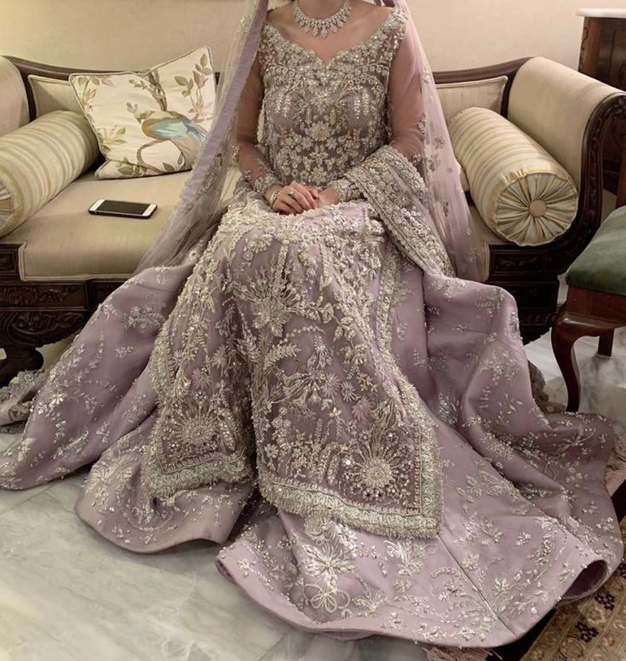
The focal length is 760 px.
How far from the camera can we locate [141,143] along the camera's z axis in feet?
8.82

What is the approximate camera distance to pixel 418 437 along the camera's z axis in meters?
1.69

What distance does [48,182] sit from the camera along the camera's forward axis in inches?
93.1

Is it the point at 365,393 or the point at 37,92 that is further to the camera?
the point at 37,92

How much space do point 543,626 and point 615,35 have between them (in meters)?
2.10

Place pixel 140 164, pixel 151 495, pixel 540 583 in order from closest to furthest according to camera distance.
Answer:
pixel 540 583 < pixel 151 495 < pixel 140 164

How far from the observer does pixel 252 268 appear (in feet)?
5.48

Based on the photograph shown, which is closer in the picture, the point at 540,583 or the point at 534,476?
the point at 540,583

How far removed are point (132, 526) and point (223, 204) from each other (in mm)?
941

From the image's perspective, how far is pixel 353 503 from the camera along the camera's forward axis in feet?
5.37

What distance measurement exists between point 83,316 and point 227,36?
138 cm

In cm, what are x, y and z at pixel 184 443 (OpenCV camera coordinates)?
(-29, 26, 174)

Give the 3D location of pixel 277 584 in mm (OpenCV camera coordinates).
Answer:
(-72, 511, 1525)

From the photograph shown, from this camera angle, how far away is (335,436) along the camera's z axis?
1.65m

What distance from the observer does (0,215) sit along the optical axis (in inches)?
83.8

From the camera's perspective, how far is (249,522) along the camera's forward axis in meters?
1.72

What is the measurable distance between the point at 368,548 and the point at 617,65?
1997mm

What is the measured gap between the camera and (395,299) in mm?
1909

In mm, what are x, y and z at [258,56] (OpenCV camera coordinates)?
(-144, -723, 2006)

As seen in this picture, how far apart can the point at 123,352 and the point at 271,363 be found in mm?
480

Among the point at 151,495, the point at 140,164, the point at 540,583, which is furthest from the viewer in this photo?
the point at 140,164

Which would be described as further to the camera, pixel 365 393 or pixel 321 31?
pixel 321 31

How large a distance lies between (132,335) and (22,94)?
136 centimetres
